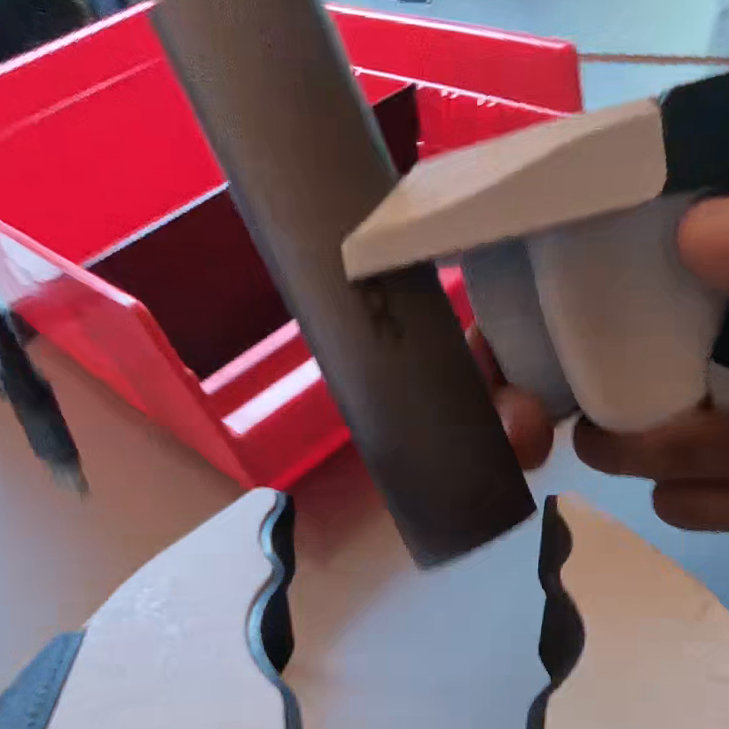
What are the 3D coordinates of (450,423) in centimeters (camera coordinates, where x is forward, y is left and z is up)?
(13.8, -1.7, -1.3)

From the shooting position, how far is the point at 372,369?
0.453 ft

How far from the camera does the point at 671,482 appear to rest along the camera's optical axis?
0.179 meters

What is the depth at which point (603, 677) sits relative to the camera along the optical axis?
0.077m

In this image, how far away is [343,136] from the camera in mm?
138

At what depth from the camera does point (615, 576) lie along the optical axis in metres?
0.096

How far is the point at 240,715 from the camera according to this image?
0.074m

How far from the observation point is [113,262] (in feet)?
1.027

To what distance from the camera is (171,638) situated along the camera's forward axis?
0.087 metres

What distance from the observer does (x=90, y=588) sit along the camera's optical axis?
282 millimetres

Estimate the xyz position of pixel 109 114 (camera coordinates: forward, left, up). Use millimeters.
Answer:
(488, 148, 136)

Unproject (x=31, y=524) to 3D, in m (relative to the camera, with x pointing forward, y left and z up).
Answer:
(0.318, 0.146, -0.074)
